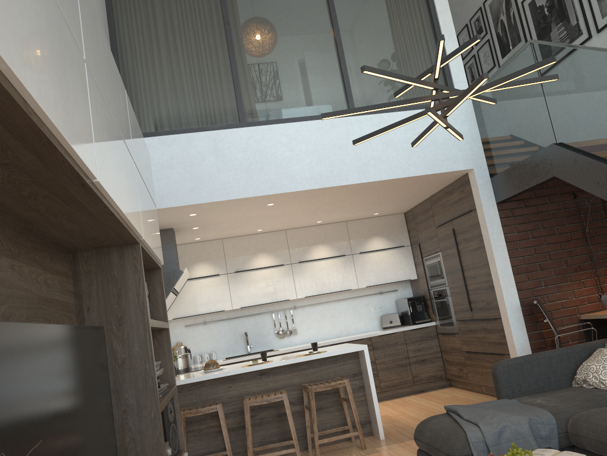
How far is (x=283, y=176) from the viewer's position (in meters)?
5.11

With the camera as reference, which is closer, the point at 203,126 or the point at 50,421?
the point at 50,421

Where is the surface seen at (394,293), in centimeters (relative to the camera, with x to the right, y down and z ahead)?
(131, 94, 755)

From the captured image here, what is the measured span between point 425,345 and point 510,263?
2.01 m

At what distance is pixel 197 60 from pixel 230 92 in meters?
0.46

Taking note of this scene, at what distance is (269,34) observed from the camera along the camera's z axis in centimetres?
543

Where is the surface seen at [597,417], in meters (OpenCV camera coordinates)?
(1.58, 1.02, 2.83)

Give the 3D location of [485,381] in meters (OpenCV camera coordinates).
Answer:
(2.02, 1.70, 5.83)

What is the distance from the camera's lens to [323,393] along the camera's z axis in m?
4.99

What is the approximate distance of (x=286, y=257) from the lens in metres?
7.08

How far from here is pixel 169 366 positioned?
11.0 feet

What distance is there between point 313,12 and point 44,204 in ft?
15.1

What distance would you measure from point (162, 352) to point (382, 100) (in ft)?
11.4

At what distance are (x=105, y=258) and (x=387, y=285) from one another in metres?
5.57

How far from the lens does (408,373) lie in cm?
677

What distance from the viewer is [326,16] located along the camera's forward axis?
18.3 ft

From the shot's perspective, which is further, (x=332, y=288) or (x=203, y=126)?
(x=332, y=288)

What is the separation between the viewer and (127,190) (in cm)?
217

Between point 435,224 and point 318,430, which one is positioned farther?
point 435,224

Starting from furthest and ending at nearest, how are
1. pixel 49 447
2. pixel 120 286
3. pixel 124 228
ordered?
pixel 120 286 > pixel 124 228 > pixel 49 447

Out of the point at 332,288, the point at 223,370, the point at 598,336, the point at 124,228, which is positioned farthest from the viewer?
the point at 332,288

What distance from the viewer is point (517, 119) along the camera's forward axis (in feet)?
16.2

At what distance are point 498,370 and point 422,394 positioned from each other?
3.12 m
